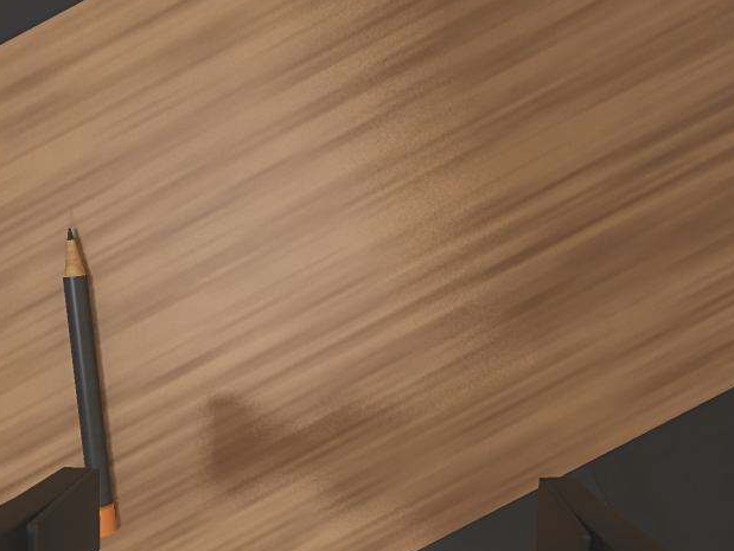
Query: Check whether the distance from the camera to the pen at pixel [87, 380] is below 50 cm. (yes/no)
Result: yes
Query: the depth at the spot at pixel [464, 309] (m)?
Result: Roughly 0.231 m.
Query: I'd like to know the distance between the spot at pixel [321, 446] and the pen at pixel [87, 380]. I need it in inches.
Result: Close to 3.4 in.
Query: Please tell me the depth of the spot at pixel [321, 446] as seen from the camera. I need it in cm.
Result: Depth: 23.3 cm.
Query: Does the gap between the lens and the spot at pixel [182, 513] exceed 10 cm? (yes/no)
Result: yes
